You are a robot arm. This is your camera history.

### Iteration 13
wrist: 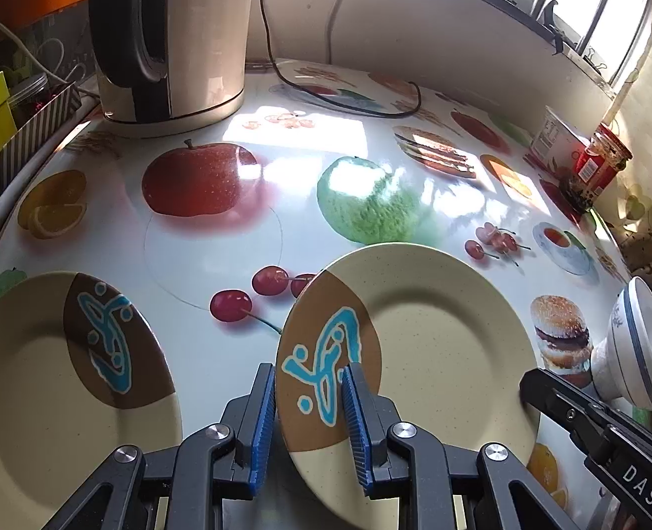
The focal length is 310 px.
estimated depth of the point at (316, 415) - 4.2 in
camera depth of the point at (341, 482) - 3.7 in

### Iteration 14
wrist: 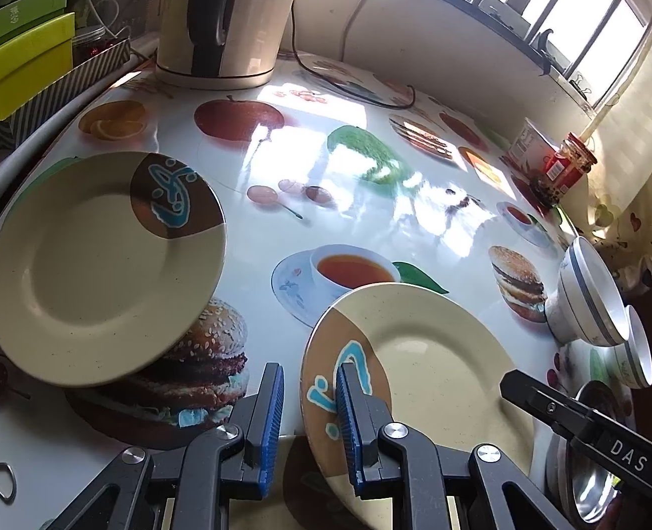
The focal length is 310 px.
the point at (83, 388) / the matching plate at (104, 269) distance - 2.5 in
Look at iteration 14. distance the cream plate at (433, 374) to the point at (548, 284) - 9.3 in
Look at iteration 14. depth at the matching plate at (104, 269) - 5.1 in

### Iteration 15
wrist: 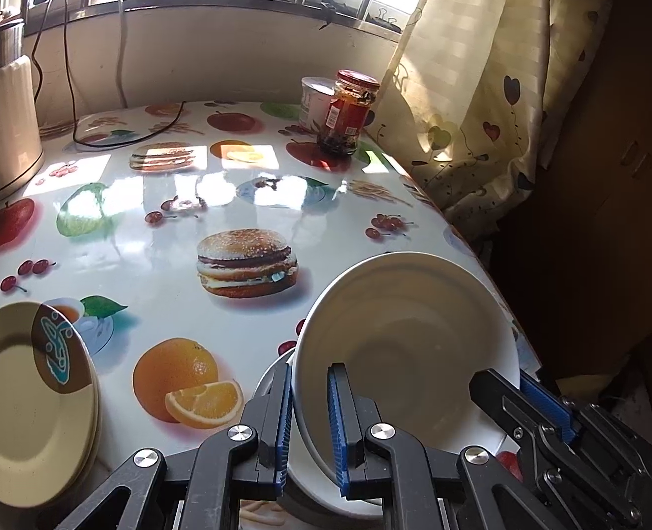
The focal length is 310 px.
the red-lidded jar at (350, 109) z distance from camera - 16.0 in
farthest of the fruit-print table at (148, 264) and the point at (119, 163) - the point at (119, 163)

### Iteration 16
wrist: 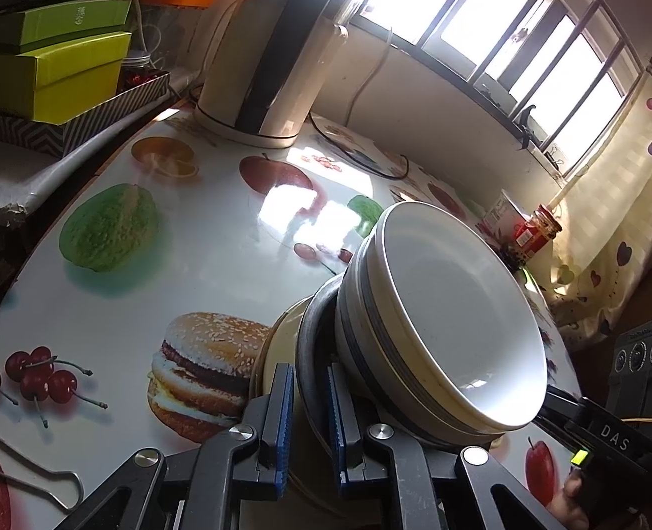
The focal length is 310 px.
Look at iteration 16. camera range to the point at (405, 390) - 3.5 in
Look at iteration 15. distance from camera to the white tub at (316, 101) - 18.0 in
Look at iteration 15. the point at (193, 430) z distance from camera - 6.6 in
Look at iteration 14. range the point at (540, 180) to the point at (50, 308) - 23.8 in
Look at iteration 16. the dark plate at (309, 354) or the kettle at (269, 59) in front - the dark plate
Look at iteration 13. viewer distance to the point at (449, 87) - 17.6 in
